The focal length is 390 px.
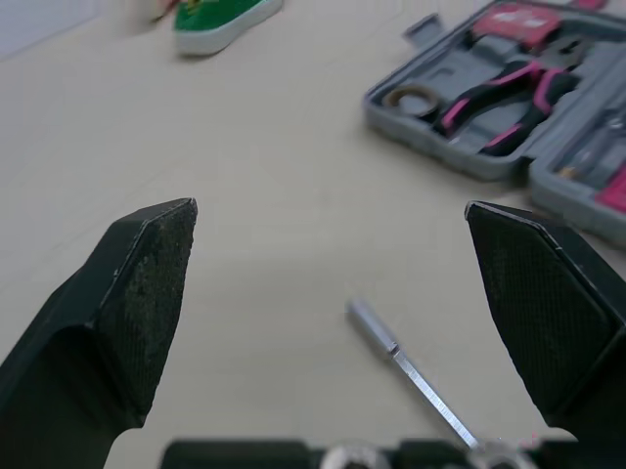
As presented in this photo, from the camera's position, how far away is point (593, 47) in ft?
0.997

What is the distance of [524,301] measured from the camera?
0.073m

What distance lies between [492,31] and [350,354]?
0.991 ft

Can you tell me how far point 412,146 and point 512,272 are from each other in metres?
0.221

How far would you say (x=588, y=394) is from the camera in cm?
6.0

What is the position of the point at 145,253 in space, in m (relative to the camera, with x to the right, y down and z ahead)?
(-0.030, 0.003, 0.068)

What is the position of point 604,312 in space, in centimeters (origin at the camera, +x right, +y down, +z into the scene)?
(4.3, 1.2, 5.6)

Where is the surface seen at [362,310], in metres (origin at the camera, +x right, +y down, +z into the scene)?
(0.026, 0.040, 0.200)

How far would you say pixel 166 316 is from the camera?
7.7 cm

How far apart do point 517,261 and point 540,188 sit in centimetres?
17.8

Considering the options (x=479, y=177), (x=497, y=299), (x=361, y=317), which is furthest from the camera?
(x=479, y=177)

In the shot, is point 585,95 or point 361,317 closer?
point 361,317

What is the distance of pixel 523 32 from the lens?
31.2 centimetres

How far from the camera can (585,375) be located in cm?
5.9

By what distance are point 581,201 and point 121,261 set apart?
0.231 meters

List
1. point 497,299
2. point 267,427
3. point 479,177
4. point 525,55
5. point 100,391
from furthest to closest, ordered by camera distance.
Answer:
1. point 525,55
2. point 479,177
3. point 267,427
4. point 497,299
5. point 100,391

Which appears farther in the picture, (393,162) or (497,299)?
(393,162)

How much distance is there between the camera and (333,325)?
19.7cm

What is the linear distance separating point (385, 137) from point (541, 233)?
0.241 meters

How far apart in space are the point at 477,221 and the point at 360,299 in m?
0.118

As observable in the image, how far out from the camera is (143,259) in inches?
2.65

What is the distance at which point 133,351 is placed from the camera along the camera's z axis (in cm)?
6.4

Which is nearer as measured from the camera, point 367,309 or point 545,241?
point 545,241
